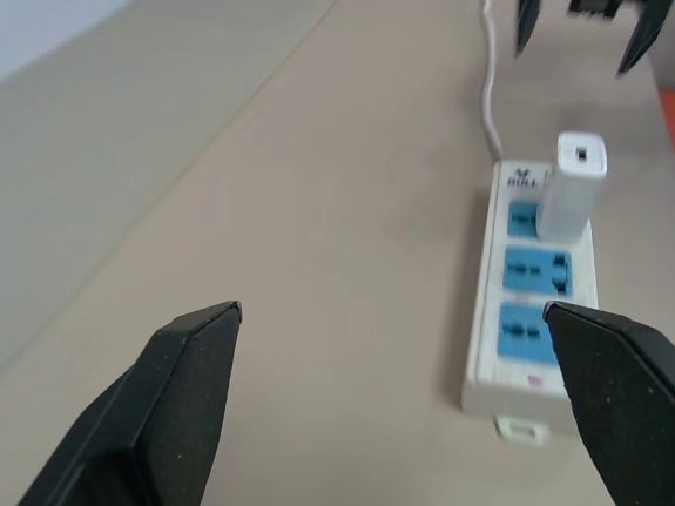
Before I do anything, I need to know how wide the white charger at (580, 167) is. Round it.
0.02 meters
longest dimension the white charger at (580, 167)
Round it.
It measures roughly 0.06 meters.
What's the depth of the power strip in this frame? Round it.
Approximately 0.21 meters.
